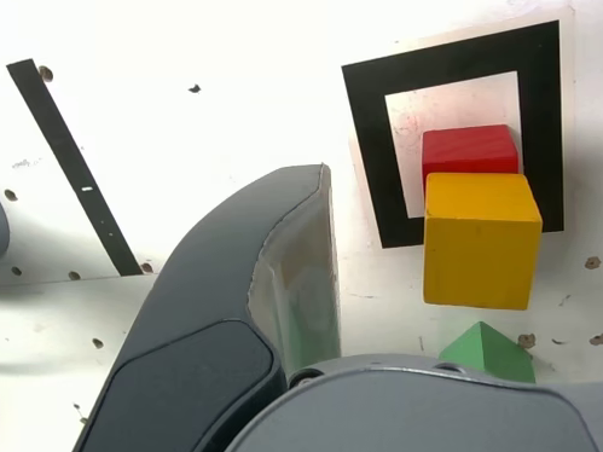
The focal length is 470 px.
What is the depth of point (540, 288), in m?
0.268
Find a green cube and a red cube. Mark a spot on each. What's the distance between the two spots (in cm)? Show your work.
Green cube: at (488, 353), depth ≈ 26.7 cm
Red cube: at (469, 148), depth ≈ 20.9 cm
Difference across the image ≈ 11.3 cm
Depth difference = 26.7 − 20.9 = 5.8 cm
Distance = √(difference across the image² + depth difference²) = √(11.3² + 5.8²) = 12.7 cm
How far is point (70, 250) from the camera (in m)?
0.331
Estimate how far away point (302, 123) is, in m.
0.249
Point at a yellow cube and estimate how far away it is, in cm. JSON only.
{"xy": [481, 238], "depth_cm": 16.9}
